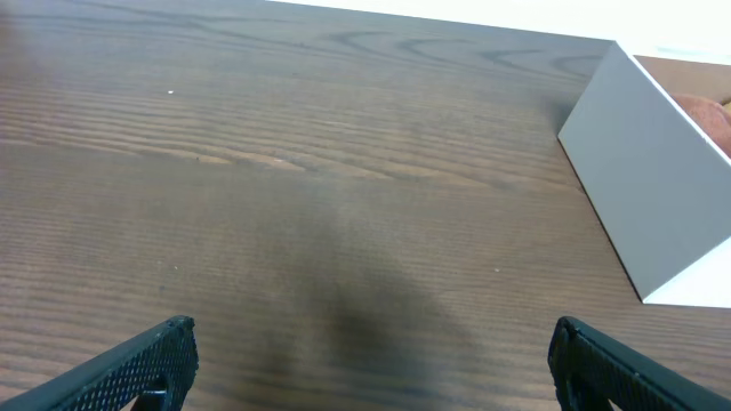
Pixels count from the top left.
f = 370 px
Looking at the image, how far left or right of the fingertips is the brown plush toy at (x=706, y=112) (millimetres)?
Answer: 233 mm right
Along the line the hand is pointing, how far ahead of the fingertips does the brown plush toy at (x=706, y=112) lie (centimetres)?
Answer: Roughly 18.5 cm
